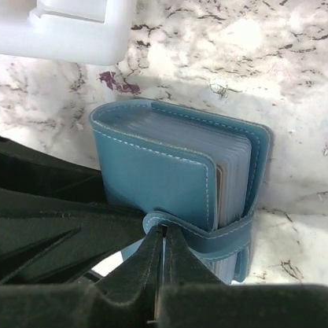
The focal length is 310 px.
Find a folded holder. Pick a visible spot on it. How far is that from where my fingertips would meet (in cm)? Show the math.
Where the fingertips would meet: at (168, 231), depth ≈ 14.9 cm
Folded holder: at (162, 173), depth ≈ 12.5 cm
Forward = object depth - fingertip depth = 12.5 - 14.9 = -2.4 cm
Right of the fingertips ≈ -0.1 cm
Down from the fingertips ≈ -2.7 cm
Total distance = √(forward² + right² + down²) = √((-2.4)² + (-0.1)² + (-2.7)²) = 3.6 cm
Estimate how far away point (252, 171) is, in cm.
12.8
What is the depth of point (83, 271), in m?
0.16
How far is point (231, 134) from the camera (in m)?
0.12
